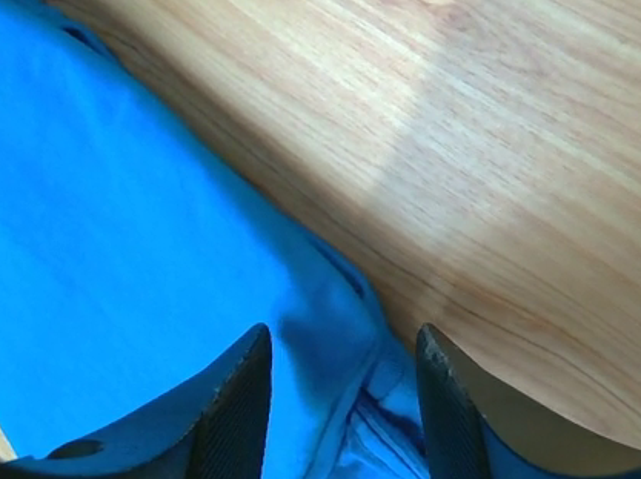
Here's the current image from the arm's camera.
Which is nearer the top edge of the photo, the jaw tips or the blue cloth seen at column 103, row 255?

The blue cloth seen at column 103, row 255.

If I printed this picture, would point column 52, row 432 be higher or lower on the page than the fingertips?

Lower.

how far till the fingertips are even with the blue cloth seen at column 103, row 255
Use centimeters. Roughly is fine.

5 centimeters.

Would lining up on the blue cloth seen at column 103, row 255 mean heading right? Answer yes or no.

No.

